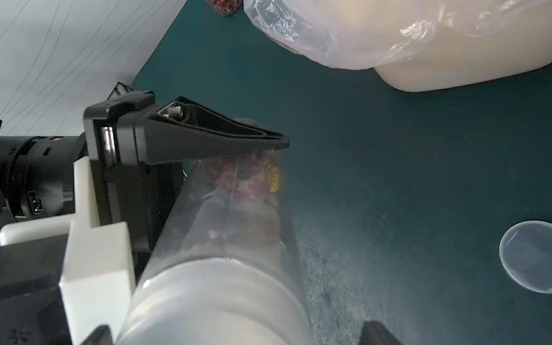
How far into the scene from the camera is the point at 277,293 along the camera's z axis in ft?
0.286

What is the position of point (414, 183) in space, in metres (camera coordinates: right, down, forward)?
(0.145, 0.009, 0.387)

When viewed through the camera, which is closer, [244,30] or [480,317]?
[480,317]

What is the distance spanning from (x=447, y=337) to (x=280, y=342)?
1.065 ft

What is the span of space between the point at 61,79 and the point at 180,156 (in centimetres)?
59.5

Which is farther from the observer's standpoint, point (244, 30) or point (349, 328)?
point (244, 30)

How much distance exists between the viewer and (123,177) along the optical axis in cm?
16.4

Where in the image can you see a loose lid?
(543, 256)

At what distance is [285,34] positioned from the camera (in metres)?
0.251

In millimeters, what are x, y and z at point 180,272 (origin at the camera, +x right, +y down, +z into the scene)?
(-25, 24, 87)

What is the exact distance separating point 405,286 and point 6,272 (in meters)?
0.353

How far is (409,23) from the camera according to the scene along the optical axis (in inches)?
8.13

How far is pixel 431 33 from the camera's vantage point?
8.31 inches

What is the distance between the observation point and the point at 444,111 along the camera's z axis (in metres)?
0.387

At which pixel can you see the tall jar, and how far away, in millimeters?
(225,233), 103 millimeters

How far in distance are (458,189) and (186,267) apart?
34.5 centimetres

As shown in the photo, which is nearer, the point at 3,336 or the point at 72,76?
the point at 3,336

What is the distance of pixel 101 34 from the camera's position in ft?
1.953

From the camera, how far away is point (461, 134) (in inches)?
14.80

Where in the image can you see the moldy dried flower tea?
(248,176)
